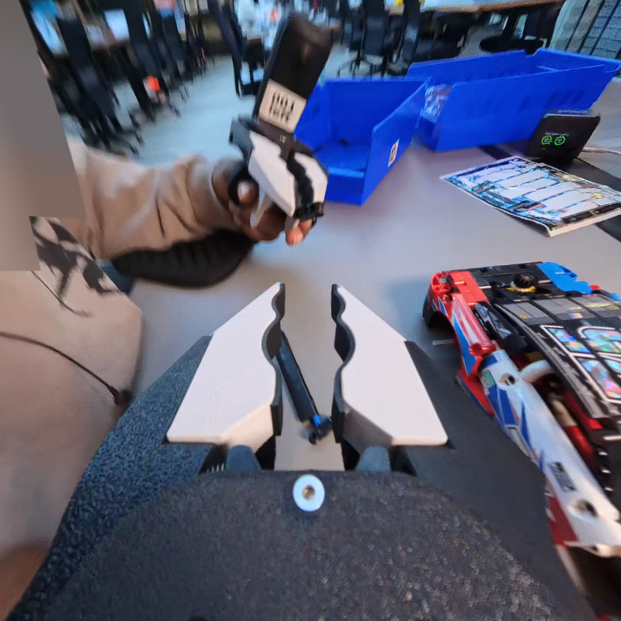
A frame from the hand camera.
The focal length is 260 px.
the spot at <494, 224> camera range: 34.0 centimetres
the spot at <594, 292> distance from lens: 18.8 centimetres
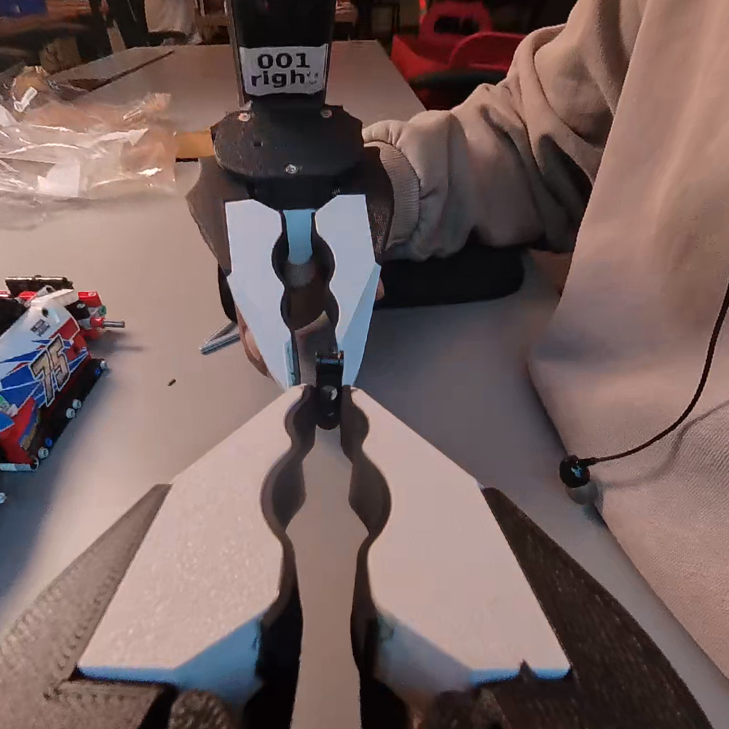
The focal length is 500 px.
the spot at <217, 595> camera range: 6.8 centimetres
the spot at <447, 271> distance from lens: 38.6 centimetres
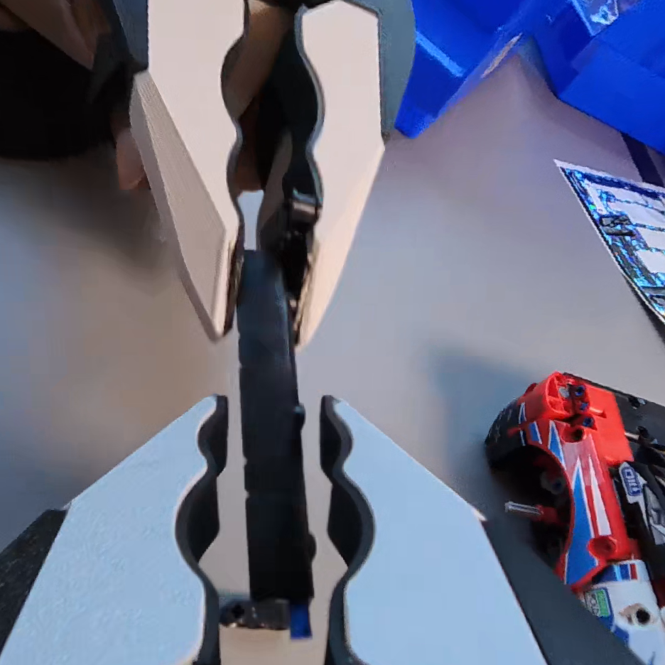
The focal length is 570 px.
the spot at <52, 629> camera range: 6.4 centimetres
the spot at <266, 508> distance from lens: 11.7 centimetres
